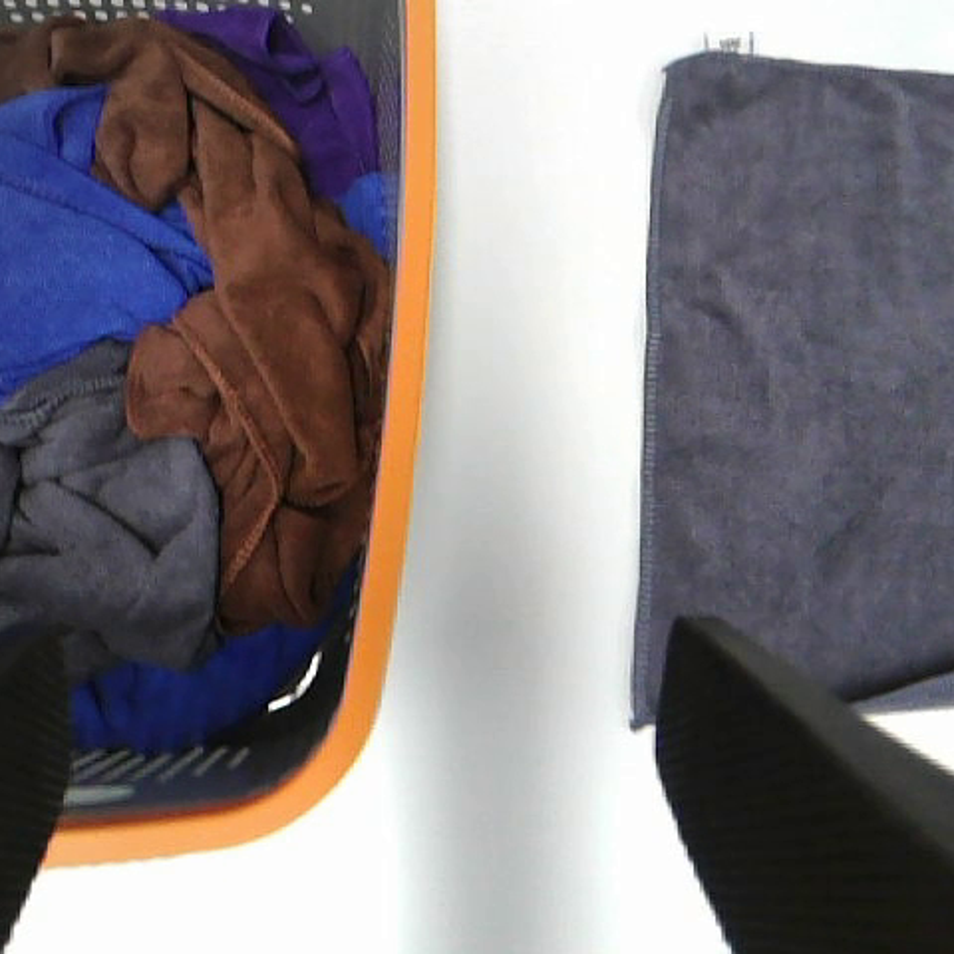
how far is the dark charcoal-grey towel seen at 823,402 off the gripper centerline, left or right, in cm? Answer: 22.5 right
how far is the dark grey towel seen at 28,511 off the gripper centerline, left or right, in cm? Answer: 12.9 left
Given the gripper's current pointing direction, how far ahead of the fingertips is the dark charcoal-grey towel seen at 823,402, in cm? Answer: 34.1
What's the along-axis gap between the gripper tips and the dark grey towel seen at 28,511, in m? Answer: 0.256
